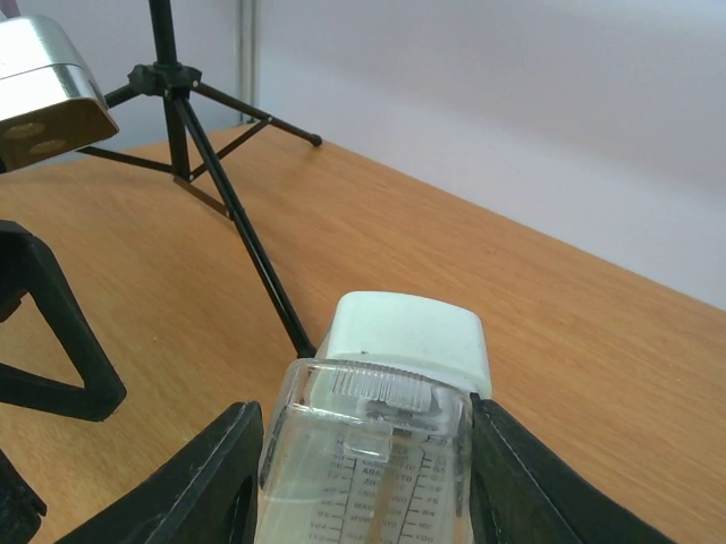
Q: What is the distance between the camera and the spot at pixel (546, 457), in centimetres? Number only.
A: 6.7
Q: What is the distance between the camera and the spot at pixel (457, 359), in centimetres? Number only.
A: 10.2
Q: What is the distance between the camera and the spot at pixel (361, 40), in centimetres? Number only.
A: 65.3
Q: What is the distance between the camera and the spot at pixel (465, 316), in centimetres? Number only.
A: 11.2
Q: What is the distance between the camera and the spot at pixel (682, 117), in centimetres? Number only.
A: 45.8
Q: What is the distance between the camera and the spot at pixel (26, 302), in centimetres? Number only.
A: 36.5
